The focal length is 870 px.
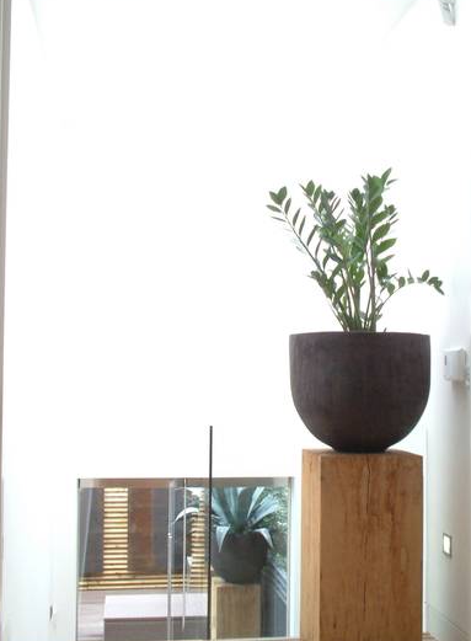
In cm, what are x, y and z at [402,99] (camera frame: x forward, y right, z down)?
(387, 75, -99)

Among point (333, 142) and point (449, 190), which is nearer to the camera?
point (449, 190)

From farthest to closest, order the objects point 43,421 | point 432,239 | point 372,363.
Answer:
point 43,421 > point 432,239 > point 372,363

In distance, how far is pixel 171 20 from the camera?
441 cm

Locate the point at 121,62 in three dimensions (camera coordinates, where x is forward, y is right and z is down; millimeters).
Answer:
(4866, -635, -1437)

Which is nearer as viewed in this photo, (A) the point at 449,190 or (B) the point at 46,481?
(A) the point at 449,190

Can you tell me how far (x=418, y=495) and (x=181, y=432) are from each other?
2.53 m

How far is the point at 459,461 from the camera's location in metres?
3.00

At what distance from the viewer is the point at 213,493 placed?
406 centimetres

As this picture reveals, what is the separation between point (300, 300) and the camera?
529 centimetres

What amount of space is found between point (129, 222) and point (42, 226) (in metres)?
1.08

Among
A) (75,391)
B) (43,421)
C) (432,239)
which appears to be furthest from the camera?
(75,391)

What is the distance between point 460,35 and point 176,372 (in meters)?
2.80

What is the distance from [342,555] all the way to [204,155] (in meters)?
3.14

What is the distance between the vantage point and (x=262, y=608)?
4.18m

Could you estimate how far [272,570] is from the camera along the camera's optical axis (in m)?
4.26

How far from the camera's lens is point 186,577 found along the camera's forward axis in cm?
440

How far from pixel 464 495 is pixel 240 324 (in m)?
2.49

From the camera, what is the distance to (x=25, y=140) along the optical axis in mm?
3548

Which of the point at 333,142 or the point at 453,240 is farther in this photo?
the point at 333,142

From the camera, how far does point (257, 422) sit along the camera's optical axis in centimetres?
518

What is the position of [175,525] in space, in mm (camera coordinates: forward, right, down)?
(4533, -315, 1076)

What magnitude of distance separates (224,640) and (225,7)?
2.92m
